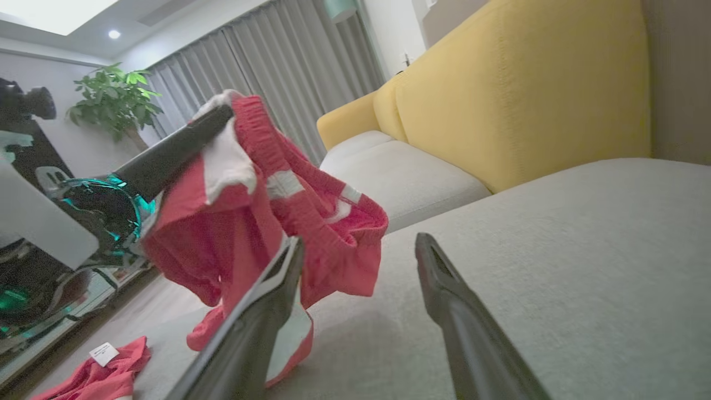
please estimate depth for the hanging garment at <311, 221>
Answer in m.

0.20 metres.

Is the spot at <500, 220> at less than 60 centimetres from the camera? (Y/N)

Y.

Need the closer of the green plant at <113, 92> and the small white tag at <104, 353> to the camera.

The small white tag.

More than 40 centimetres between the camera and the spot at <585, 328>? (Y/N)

N.

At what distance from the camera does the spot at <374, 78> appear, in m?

3.36 metres.

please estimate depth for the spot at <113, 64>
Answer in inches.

123 inches.

